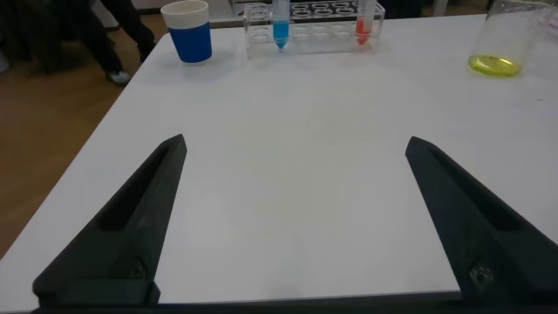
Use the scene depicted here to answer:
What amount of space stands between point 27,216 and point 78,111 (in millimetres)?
798

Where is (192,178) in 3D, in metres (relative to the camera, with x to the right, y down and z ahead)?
(-0.088, 0.024, 0.306)

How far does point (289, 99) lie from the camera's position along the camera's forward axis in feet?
1.34

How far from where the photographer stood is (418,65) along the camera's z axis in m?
0.47

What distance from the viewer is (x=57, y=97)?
1862 millimetres

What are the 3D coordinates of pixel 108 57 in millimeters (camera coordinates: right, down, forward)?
(-1093, -653, 1849)

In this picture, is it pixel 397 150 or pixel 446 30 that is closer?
pixel 397 150

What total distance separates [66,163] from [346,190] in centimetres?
155.7

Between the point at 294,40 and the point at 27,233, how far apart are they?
466 millimetres

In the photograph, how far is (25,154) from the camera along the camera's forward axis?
145.2 cm

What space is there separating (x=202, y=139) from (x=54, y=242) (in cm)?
17.9

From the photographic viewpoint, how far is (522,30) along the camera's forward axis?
1.231ft

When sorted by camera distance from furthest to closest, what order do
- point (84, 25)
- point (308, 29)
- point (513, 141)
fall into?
1. point (84, 25)
2. point (308, 29)
3. point (513, 141)

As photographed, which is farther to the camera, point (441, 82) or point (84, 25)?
point (84, 25)

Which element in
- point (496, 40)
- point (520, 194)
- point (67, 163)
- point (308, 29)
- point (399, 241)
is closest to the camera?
point (399, 241)

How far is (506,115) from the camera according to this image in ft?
1.19

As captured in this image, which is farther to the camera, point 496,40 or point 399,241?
point 496,40

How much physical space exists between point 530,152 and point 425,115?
0.12 metres

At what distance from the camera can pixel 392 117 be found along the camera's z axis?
14.51 inches

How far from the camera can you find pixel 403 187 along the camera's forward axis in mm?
284

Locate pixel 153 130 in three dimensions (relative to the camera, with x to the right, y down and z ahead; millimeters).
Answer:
(-159, -33, 370)

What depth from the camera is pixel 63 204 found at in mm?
286

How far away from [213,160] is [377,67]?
1.052 feet
